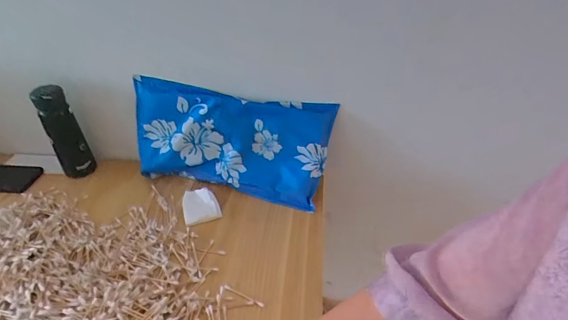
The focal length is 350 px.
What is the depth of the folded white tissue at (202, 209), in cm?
64.8
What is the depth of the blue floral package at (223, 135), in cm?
65.0
